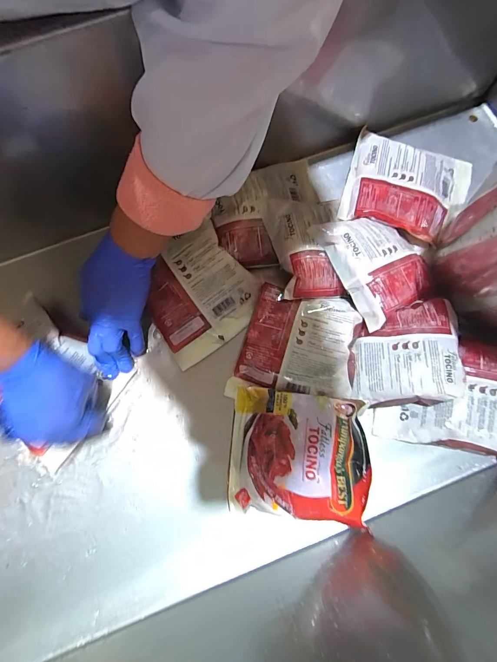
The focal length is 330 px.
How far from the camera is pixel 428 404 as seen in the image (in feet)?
1.220

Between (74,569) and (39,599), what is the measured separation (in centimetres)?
4.5

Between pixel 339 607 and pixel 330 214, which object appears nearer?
pixel 339 607

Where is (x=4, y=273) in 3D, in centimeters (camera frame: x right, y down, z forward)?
(-29.8, -7.0, 40.5)

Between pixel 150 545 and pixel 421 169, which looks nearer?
pixel 150 545

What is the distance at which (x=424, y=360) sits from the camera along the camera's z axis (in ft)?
1.191

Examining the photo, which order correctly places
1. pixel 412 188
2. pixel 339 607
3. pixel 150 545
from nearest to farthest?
pixel 339 607, pixel 150 545, pixel 412 188

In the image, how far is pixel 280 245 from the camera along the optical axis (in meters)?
0.416

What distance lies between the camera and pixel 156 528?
38.5 centimetres

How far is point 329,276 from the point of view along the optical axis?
0.408 meters

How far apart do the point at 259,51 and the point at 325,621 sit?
0.488 meters

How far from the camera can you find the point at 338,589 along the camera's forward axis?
0.343 metres

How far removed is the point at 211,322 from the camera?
422mm

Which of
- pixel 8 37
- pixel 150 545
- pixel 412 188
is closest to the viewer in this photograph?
pixel 8 37

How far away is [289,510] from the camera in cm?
35.5

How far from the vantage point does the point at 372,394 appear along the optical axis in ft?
1.244

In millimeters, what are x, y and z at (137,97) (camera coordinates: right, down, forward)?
(-94, -199, 282)

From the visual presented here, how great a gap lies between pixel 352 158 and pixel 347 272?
0.181 meters

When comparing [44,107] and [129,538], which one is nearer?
[129,538]

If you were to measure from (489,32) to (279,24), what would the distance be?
0.462m

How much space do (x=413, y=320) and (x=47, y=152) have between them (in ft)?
1.754

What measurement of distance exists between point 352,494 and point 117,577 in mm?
275

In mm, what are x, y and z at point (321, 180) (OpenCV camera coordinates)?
(105, -217, 478)
